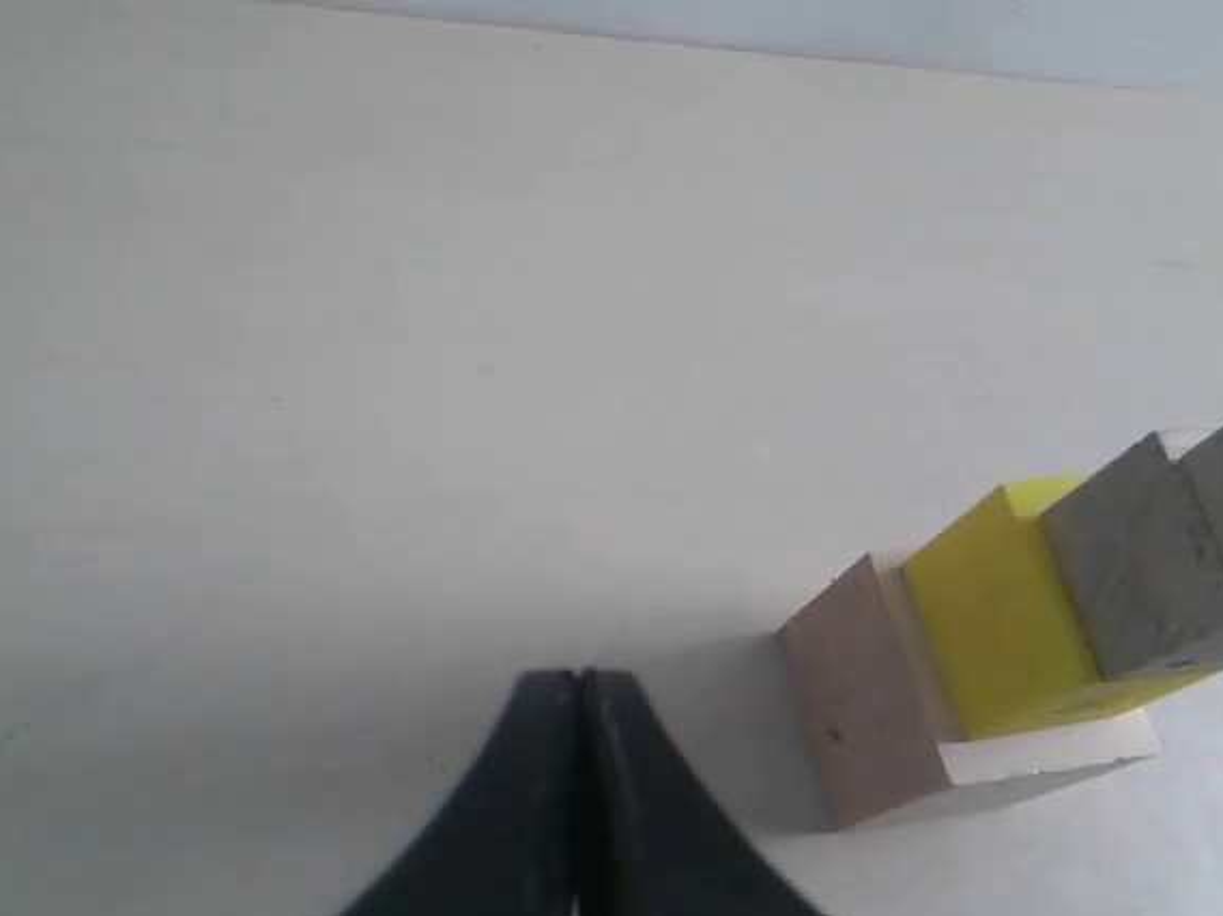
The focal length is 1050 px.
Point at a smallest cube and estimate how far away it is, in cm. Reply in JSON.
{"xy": [893, 753], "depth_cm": 35.3}
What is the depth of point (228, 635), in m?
0.373
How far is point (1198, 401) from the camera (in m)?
0.547
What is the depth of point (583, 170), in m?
0.523
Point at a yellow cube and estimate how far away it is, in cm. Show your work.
Location: (1017, 665)
Opposite edges: (988, 498), (1087, 719)
Span in the image = √((1087 − 988)² + (719 − 498)²) = 242 px
Actual span ≈ 7.5 cm
Depth = focal length × actual span / span in the image = 1050 × 7.5 / 242 = 32.5 cm
